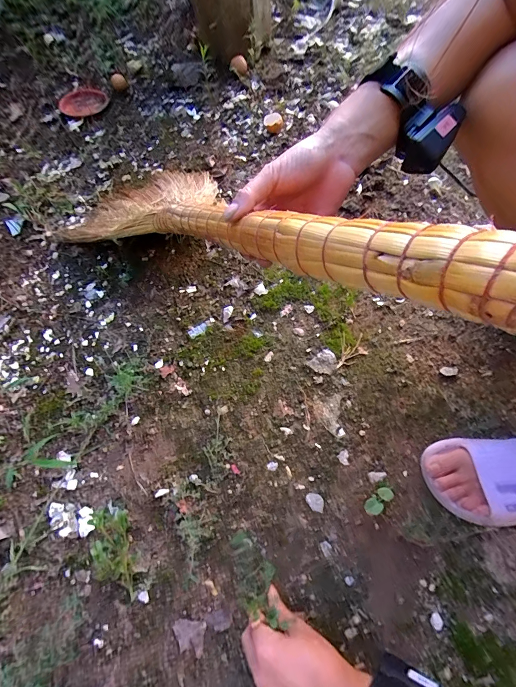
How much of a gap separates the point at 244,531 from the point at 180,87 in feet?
3.931

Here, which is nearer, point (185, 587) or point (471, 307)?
point (471, 307)

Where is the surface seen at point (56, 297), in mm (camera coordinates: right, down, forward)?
(-399, -90, 657)

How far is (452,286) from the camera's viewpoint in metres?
0.138

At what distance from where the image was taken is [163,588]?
0.437 meters

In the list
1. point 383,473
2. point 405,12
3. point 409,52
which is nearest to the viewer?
point 409,52

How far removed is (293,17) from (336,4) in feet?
0.562

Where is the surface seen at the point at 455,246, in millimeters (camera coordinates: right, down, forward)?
(83, -41, 140)

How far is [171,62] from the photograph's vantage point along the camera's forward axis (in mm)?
1101

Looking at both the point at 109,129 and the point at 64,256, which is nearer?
the point at 64,256

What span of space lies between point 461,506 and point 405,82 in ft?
1.649

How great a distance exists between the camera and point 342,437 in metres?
0.517

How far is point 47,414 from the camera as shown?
0.546 meters

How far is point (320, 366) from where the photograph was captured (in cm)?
56.8

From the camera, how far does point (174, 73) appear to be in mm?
1057

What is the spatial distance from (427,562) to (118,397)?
20.03 inches

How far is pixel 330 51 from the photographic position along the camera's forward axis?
1.081 meters

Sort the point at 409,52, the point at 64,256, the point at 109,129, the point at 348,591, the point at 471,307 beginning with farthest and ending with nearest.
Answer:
the point at 109,129
the point at 64,256
the point at 348,591
the point at 409,52
the point at 471,307

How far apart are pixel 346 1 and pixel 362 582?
5.744 ft

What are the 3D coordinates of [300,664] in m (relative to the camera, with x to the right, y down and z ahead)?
(0.041, 0.313, 0.324)

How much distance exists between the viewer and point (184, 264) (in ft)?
2.249

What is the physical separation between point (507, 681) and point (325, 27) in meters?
1.694

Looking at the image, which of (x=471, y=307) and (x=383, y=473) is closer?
(x=471, y=307)
